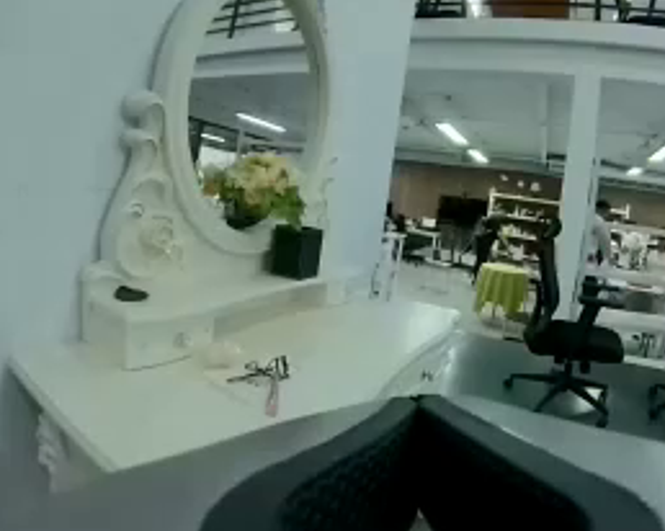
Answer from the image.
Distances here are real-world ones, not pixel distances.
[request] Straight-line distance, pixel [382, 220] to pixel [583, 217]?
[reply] 199 centimetres
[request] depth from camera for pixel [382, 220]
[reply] 164 centimetres
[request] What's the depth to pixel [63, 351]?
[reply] 58 centimetres
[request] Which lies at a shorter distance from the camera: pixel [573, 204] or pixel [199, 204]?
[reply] pixel [199, 204]
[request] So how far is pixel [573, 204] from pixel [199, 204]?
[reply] 288 centimetres
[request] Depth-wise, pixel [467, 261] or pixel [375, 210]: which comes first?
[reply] pixel [375, 210]
